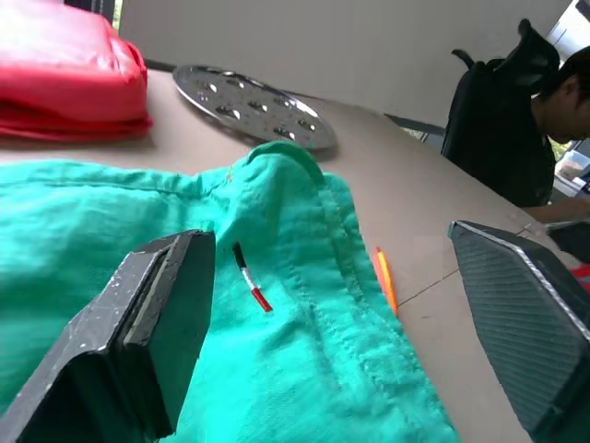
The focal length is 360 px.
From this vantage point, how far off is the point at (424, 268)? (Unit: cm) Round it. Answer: about 30 cm
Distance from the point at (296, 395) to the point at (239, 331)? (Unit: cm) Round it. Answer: about 4 cm
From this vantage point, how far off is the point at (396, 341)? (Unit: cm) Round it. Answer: about 19 cm
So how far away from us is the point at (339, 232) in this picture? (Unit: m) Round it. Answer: about 0.23 m
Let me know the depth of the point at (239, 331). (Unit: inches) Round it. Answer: about 6 in
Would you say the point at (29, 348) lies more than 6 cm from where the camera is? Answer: yep
